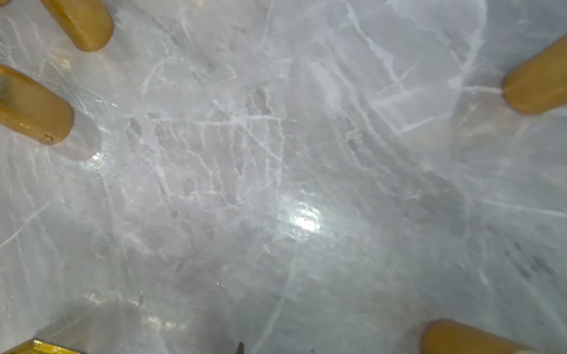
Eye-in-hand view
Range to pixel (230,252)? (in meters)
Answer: 0.12 m.
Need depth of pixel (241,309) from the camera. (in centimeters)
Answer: 12 cm.
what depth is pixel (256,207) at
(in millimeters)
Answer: 124 mm.
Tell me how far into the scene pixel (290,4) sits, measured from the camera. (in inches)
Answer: 5 in.
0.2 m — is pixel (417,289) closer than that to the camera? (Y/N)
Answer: Y.
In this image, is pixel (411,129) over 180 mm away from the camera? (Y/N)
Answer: N.
